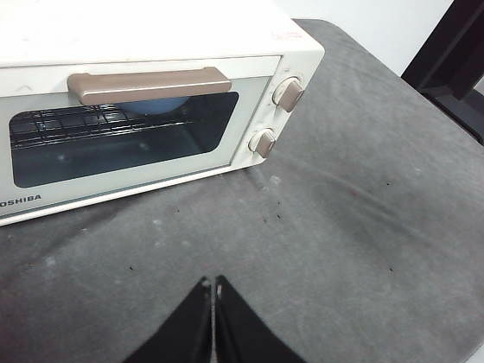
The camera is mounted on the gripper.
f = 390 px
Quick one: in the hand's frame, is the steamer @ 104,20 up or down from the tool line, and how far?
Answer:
up by 91 millimetres
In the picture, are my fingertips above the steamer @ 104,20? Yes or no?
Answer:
no
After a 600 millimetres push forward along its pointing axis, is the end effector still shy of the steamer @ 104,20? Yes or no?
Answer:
no
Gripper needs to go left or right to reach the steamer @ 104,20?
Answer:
left
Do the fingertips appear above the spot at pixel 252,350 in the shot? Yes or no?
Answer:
yes
